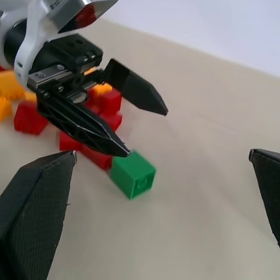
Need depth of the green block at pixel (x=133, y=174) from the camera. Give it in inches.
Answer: 10.3 in
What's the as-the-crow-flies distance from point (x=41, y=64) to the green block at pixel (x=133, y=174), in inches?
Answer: 5.1 in
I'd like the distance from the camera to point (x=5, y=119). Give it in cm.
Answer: 33.8 cm
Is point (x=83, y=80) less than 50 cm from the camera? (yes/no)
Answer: yes
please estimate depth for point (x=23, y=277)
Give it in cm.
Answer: 6.2 cm
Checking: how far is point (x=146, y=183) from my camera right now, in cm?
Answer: 27.1 cm
